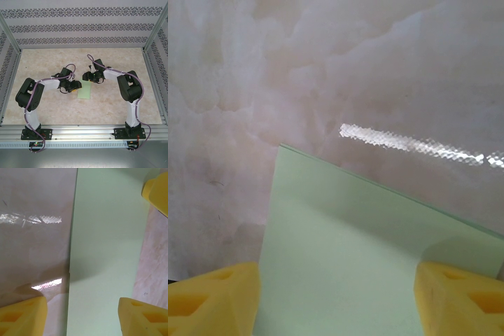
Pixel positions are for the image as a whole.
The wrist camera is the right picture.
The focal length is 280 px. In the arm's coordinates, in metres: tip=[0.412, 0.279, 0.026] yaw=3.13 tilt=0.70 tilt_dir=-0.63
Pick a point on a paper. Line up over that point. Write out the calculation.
Paper: pixel (371, 238)
Going straight down, the gripper lands at: (362, 259)
Gap right in the image ≈ 0.004 m
Gap up in the image ≈ 0.009 m
Image right, in the arm's axes = (cos(yaw), sin(yaw)) = (cos(3.13), sin(3.13)) = (-1.000, 0.012)
Image up, in the arm's axes = (-sin(yaw), cos(yaw)) = (-0.012, -1.000)
Move = gap right * image right + gap up * image up = 0.004 * (-1.000, 0.012) + 0.009 * (-0.012, -1.000) = (-0.004, -0.009) m
New position = tip + move = (0.412, 0.279) + (-0.004, -0.009) = (0.408, 0.270) m
Length of the move = sqrt((-0.004)^2 + (-0.009)^2) = 0.010 m
Lined up to begin with (within 0.02 m)? 0.010 < 0.02, so yes
